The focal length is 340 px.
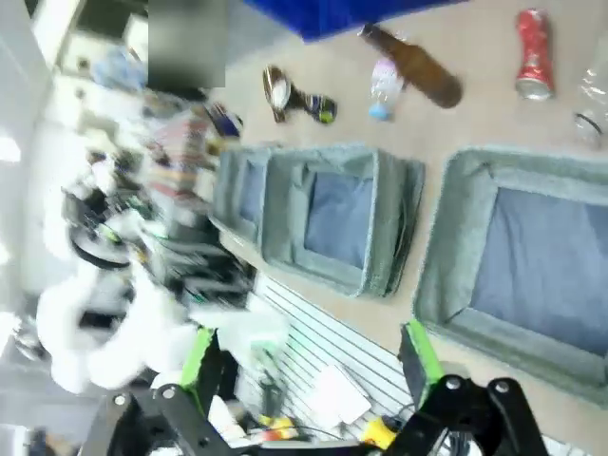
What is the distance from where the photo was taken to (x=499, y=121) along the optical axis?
1.313 ft

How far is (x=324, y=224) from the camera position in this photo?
26.25 inches

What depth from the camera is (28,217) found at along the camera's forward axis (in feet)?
13.064

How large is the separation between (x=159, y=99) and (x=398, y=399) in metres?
4.212

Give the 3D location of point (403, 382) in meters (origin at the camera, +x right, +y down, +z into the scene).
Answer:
(0.199, 0.298, 0.630)

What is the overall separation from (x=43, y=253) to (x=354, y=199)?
5558 mm

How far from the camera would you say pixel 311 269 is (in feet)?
2.189

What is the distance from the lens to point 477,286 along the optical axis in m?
0.403

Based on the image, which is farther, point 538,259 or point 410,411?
point 410,411

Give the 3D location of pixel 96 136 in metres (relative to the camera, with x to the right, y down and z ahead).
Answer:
(-3.113, -1.476, 4.321)

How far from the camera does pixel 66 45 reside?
11.324 ft

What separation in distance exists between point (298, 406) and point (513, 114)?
85.0 centimetres

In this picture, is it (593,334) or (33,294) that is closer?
(593,334)

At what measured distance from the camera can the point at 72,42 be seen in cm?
349.4

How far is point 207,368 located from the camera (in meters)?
0.124

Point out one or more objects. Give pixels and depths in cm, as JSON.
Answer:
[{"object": "red can", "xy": [534, 55], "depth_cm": 31.8}]

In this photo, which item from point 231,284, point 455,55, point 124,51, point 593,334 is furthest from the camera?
point 124,51

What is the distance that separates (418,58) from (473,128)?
130 millimetres
